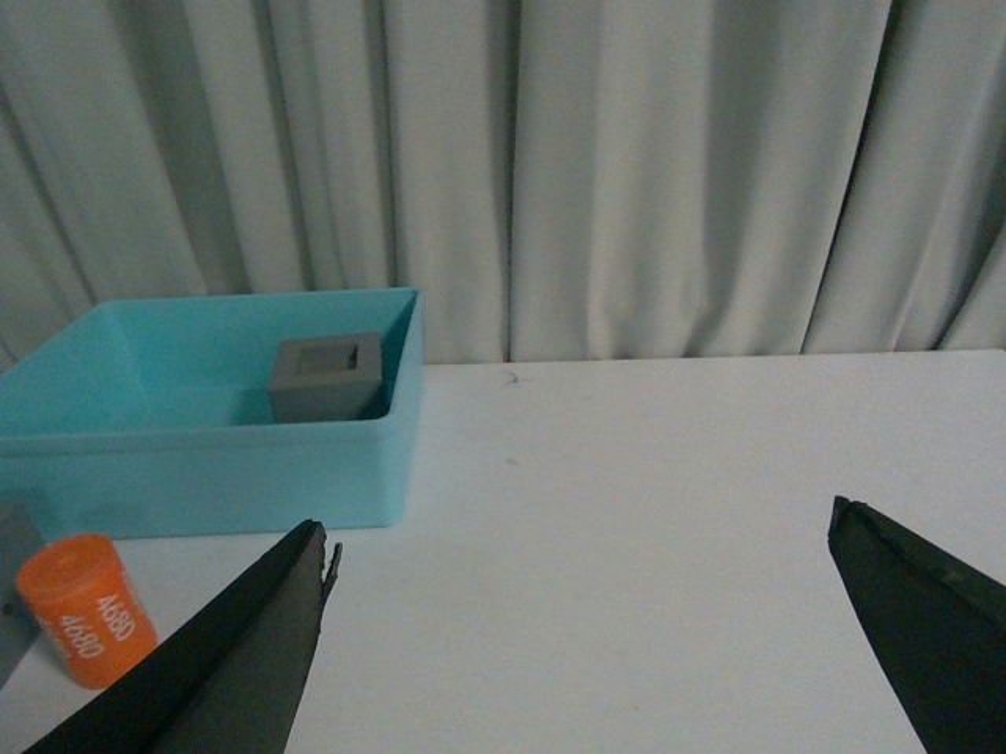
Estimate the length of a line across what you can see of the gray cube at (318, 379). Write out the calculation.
Actual size: about 8.7 cm
Endpoints: (270, 383), (381, 374)
Size in the image = sqrt((381 - 270)^2 + (383 - 374)^2) = 111 px
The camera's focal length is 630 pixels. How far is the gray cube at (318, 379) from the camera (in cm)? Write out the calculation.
Distance from the camera = focal length * actual size / size in the image = 630 * 8.7 / 111 = 49.4 cm
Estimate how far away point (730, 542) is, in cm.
45.5
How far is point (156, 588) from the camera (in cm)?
42.9
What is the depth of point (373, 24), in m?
0.511
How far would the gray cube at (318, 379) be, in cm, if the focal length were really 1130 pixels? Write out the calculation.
Distance from the camera = focal length * actual size / size in the image = 1130 * 8.7 / 111 = 88.6 cm
